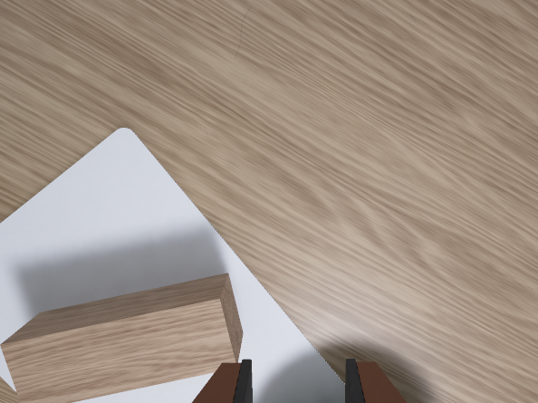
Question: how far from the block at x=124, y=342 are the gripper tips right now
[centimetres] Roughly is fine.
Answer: 24 cm.

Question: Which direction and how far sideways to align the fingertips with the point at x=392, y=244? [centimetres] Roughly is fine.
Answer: Right by 8 cm.

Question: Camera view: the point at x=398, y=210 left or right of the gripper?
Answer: Right.

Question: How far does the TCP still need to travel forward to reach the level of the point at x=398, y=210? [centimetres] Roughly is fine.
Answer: 23 cm.

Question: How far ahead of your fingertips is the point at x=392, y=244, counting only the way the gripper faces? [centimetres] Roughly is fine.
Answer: 23 cm.

